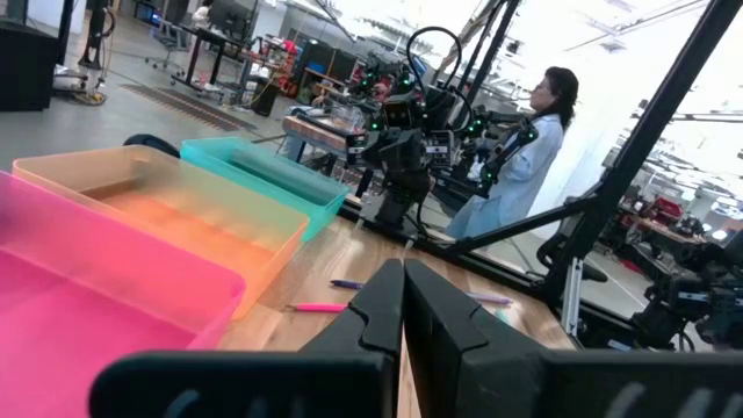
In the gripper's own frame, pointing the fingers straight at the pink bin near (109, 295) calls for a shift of 0.25 m to the left and 0.13 m down.
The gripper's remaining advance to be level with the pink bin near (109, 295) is 0.19 m.
